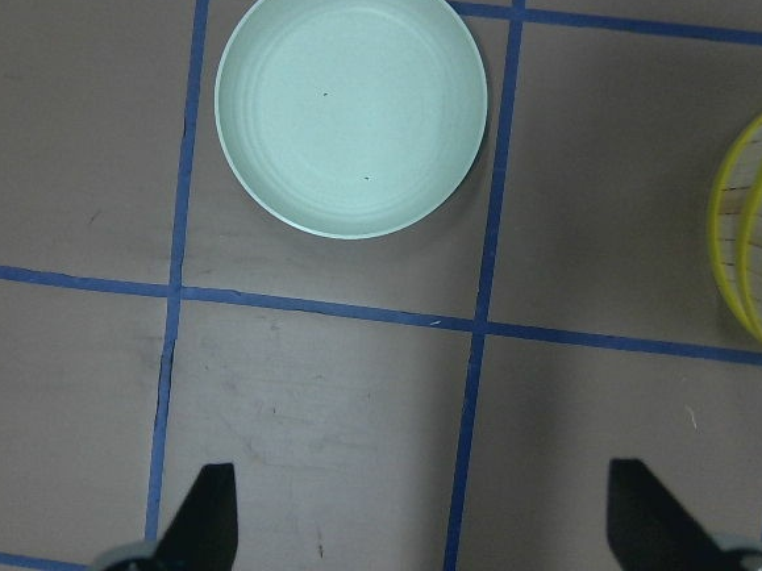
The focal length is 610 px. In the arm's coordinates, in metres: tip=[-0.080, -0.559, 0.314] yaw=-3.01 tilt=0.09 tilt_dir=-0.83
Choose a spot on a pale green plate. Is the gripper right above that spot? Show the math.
Pale green plate: pixel (350, 84)
Spot straight below the gripper: (408, 317)
Gap right in the image ≈ -0.042 m
Gap up in the image ≈ 0.180 m
Image right, in the arm's axes = (cos(yaw), sin(yaw)) = (cos(-3.01), sin(-3.01)) = (-0.991, -0.131)
Image up, in the arm's axes = (-sin(yaw), cos(yaw)) = (0.131, -0.991)
Move = gap right × image right + gap up × image up = -0.042 × (-0.991, -0.131) + 0.180 × (0.131, -0.991) = (0.065, -0.173) m
Target = tip + move = (-0.080, -0.559) + (0.065, -0.173) = (-0.015, -0.732) m
Distance to move = √(0.065² + (-0.173)²) = 0.185 m
Lined up (within 0.02 m)? 0.185 ≥ 0.02, so no
